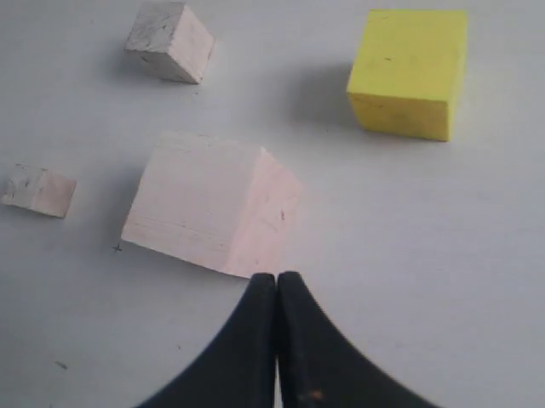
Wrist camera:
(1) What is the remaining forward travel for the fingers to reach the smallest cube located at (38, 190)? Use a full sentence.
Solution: Projected onto the approach axis, the distance from the fingertips to the smallest cube located at (38, 190) comes to 10.0 in.
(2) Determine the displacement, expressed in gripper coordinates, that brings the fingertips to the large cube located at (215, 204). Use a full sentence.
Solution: In the tool frame, the offset from the fingertips to the large cube located at (215, 204) is 1.3 in left, 1.0 in down and 5.3 in forward.
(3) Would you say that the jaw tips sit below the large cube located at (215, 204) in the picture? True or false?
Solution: True.
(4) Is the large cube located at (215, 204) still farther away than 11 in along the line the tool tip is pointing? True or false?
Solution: False
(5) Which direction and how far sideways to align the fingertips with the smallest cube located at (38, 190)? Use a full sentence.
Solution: The TCP must translate sideways to align with the smallest cube located at (38, 190), by 8.1 in left.
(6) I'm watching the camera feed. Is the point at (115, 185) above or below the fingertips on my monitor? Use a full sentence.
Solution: The point at (115, 185) appears above the fingertips in the picture.
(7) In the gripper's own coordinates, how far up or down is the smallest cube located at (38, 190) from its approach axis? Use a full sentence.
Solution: The up/down move of the end effector in its own frame that lines it up with the smallest cube located at (38, 190) is 2.4 in down.
